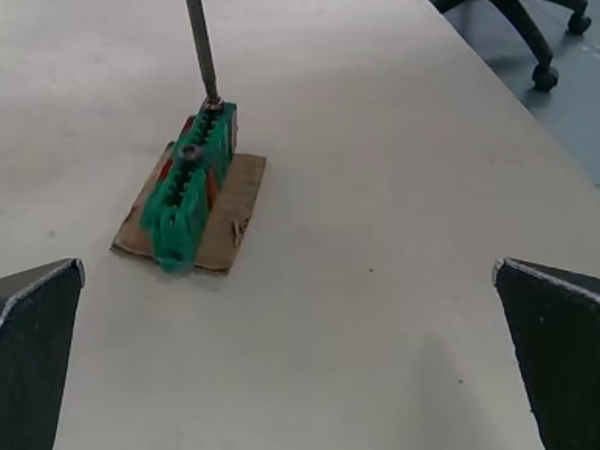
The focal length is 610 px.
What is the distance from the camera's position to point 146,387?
11.0 cm

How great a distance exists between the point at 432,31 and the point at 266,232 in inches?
4.38

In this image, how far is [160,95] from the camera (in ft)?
0.577

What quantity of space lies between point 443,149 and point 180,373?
93mm

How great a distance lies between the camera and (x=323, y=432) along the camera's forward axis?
0.351 ft

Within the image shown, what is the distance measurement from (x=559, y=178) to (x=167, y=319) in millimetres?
103

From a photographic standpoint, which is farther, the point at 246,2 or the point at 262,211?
the point at 246,2

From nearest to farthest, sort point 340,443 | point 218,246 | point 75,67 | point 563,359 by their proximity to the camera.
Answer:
1. point 563,359
2. point 340,443
3. point 218,246
4. point 75,67

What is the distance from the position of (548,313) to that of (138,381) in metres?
0.070

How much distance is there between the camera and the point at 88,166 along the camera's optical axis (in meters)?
0.152

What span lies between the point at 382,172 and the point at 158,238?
2.45 inches

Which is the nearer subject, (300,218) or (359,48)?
(300,218)

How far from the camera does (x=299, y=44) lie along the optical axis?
20.2 centimetres

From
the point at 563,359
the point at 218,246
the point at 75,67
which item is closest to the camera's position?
the point at 563,359

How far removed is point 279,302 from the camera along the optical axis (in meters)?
0.126

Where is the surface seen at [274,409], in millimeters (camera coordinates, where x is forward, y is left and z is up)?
(109, 5, -33)

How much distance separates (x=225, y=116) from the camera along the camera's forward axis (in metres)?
0.145

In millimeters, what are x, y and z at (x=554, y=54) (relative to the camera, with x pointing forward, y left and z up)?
(1453, -573, 386)

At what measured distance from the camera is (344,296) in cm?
12.8

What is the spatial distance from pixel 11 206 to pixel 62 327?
0.219ft

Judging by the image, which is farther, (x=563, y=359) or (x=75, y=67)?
(x=75, y=67)

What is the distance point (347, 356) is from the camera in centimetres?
11.8

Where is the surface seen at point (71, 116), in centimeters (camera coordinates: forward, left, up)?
(16.7, 6.4, 3.0)
